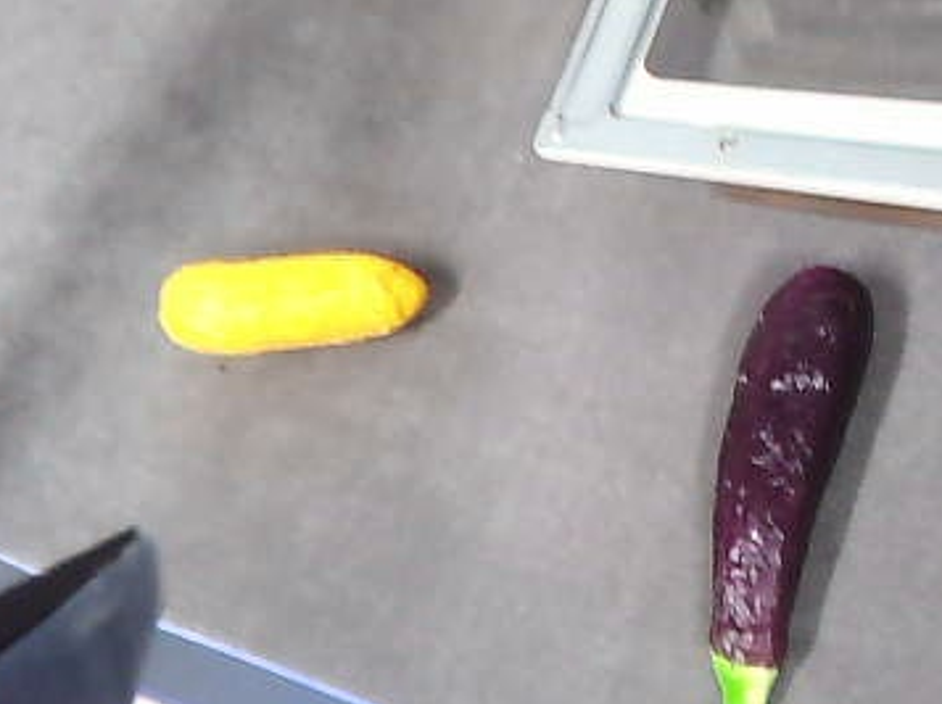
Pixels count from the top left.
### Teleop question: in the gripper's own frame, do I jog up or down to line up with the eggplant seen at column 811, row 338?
It's down.

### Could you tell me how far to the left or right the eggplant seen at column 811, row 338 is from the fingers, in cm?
About 8.3 cm to the right, I think.

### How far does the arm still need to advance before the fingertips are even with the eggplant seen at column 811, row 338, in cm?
28.1 cm.

